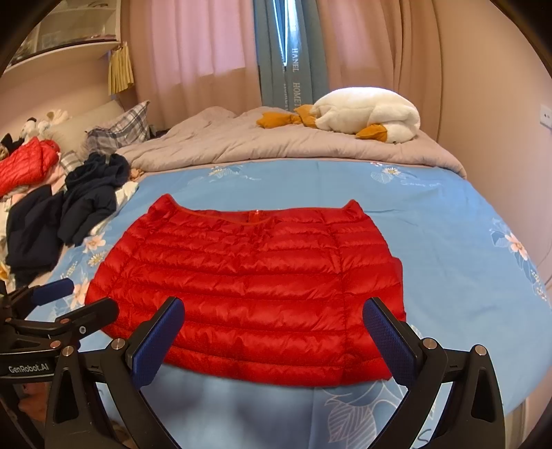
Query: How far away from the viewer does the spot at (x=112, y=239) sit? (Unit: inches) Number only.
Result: 18.0
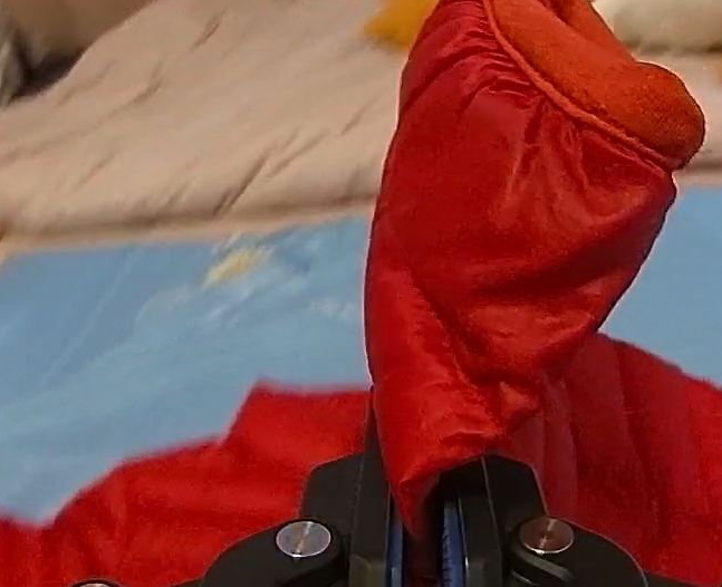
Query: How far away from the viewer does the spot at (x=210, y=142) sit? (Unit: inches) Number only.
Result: 30.6
